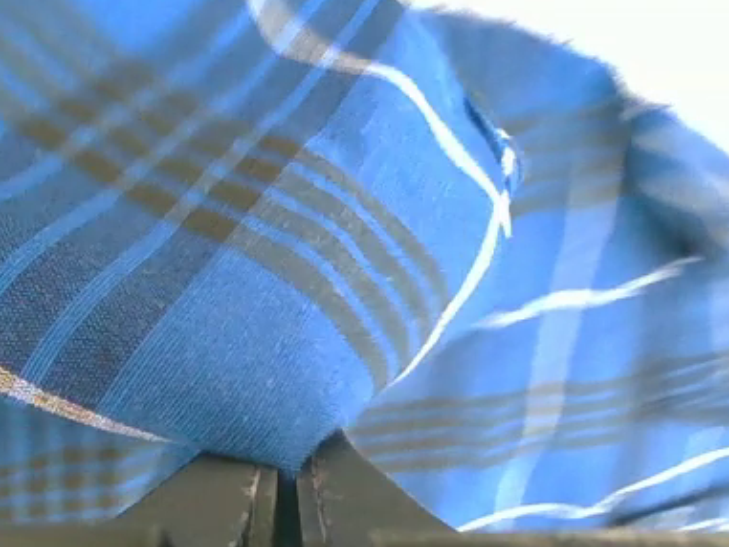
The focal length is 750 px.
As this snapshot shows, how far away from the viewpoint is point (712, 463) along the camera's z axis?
1.248ft

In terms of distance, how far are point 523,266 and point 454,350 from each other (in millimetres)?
38

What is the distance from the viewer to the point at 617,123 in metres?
0.266

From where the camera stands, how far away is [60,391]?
121mm

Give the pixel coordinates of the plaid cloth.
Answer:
(178, 228)

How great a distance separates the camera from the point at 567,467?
320 millimetres

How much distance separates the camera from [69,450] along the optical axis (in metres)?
0.176

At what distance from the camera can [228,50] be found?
17.9cm

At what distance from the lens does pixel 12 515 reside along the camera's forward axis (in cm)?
17.7

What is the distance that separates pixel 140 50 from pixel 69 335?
78mm

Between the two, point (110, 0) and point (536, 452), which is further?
point (536, 452)

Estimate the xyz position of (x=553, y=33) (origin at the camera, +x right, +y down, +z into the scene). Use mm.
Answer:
(58, -74, 241)

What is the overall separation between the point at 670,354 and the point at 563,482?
0.071m

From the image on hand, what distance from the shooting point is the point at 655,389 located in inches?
13.02

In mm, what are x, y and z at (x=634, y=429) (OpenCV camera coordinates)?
(116, 68, 333)

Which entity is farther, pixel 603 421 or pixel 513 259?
pixel 603 421

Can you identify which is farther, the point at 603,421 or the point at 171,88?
the point at 603,421

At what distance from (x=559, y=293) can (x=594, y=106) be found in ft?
0.218
